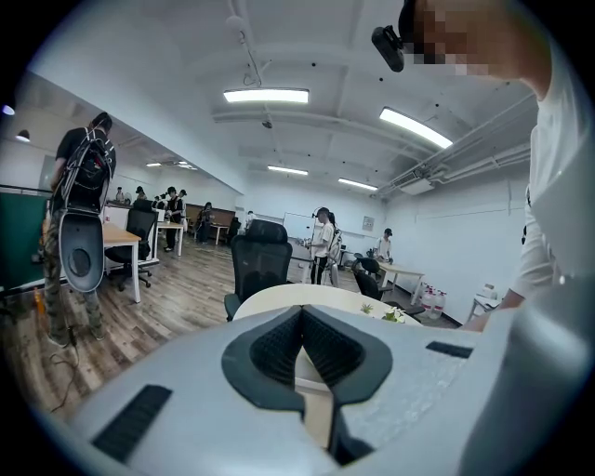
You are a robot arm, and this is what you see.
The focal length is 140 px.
The spot at column 258, row 195 nearer to the lens than the spot at column 234, row 132? Yes or no? No
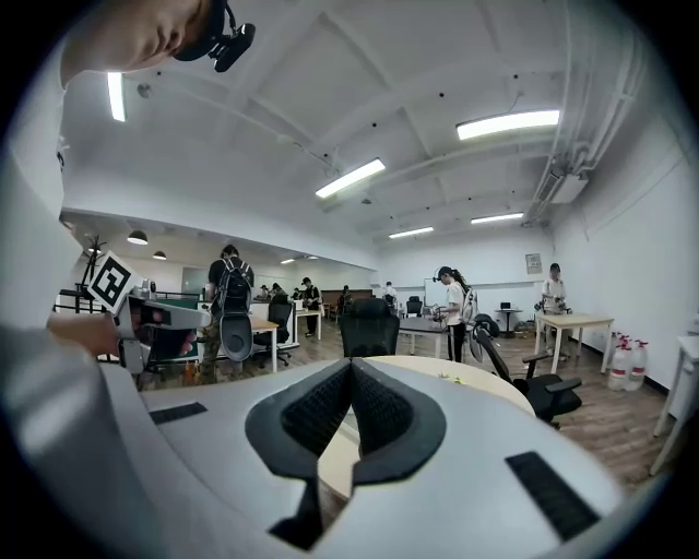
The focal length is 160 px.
The spot at column 425, row 186 nearer to the lens than the spot at column 439, row 244? Yes or no? Yes
